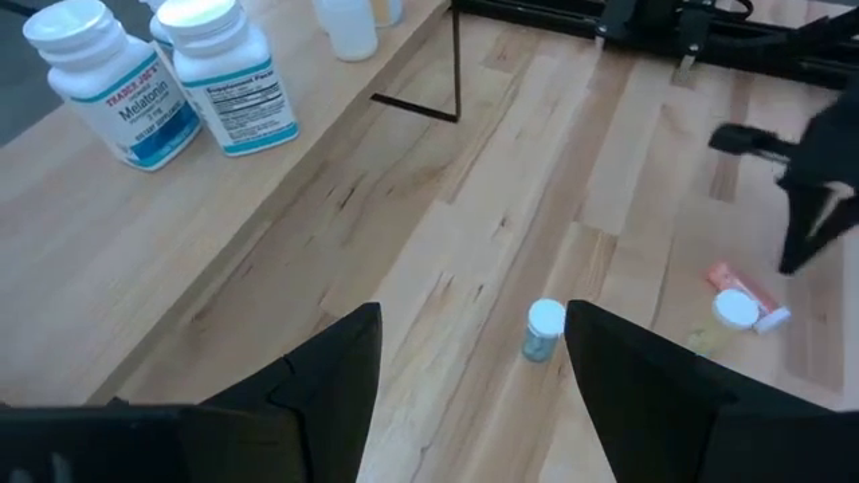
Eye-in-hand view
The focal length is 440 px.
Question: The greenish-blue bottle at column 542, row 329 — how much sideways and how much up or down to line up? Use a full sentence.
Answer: The planar move that aligns the end effector with the greenish-blue bottle at column 542, row 329 is 2.5 in right and 3.8 in down.

